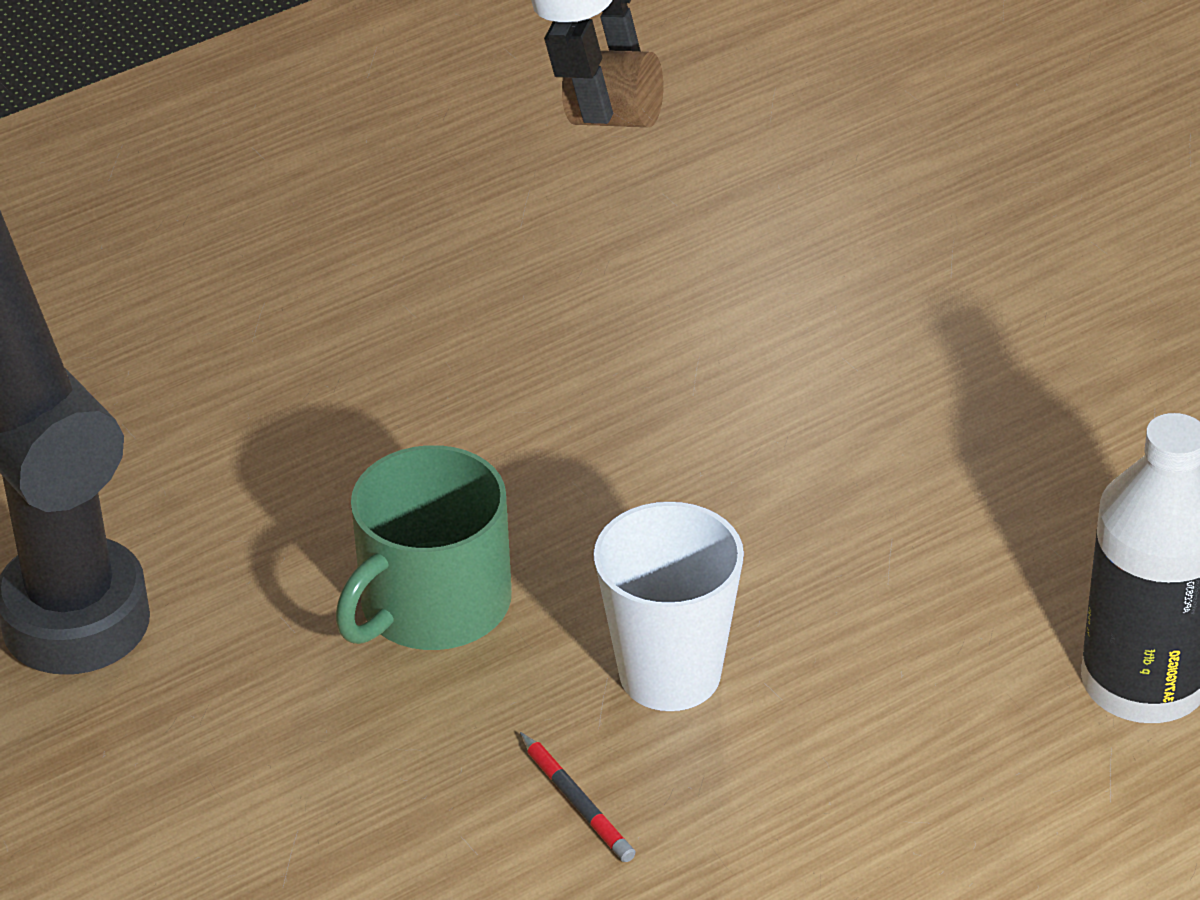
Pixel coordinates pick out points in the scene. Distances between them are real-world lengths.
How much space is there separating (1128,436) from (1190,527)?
256 millimetres

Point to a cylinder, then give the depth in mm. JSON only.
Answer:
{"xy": [624, 89], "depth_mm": 1816}

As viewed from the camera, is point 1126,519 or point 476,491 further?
point 476,491

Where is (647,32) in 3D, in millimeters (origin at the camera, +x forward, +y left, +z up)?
(2208, -32, 281)

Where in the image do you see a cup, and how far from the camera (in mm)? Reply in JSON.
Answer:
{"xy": [669, 569], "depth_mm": 1761}

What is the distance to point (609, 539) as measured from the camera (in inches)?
67.97

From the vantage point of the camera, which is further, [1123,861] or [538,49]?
[538,49]

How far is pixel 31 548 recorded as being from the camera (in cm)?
173.9

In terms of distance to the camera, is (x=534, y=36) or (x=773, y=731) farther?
(x=534, y=36)

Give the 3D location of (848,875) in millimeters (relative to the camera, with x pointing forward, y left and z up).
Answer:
(1666, -126, -216)

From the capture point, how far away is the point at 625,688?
176.0 centimetres

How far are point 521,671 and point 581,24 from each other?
0.352 m

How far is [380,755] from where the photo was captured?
173.3 centimetres

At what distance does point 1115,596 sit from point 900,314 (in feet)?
1.140

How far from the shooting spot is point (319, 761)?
68.16 inches

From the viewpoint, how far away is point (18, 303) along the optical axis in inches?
63.86

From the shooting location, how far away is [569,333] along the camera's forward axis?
6.501 feet

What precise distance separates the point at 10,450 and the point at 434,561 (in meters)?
0.232

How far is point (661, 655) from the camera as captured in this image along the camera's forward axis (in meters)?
1.715
